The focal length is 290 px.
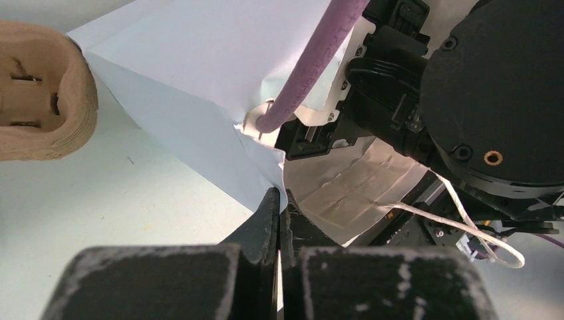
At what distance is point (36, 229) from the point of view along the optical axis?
0.268 m

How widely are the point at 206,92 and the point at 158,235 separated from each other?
9.09 inches

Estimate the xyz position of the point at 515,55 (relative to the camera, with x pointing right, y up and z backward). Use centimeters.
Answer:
(7.1, 3.2, -8.6)

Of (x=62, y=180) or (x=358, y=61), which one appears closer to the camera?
(x=358, y=61)

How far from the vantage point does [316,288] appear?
3.1 centimetres

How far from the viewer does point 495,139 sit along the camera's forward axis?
9.0 cm

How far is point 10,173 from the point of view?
26.9 centimetres

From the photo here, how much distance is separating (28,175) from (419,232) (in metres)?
0.492

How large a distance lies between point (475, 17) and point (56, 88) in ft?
1.055

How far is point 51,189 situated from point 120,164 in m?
0.064

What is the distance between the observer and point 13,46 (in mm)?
232

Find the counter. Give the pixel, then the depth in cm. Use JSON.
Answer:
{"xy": [133, 220], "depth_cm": 29.9}

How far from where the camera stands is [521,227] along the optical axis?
0.388 m

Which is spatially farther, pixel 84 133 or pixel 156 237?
pixel 156 237

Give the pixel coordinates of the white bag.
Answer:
(193,87)

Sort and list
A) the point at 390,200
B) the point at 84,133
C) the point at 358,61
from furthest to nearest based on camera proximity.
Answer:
the point at 84,133
the point at 390,200
the point at 358,61

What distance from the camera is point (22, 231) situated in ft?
0.865

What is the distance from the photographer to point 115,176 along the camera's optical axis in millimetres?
301

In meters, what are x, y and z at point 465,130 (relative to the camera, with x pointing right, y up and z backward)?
(0.061, 0.010, -0.094)
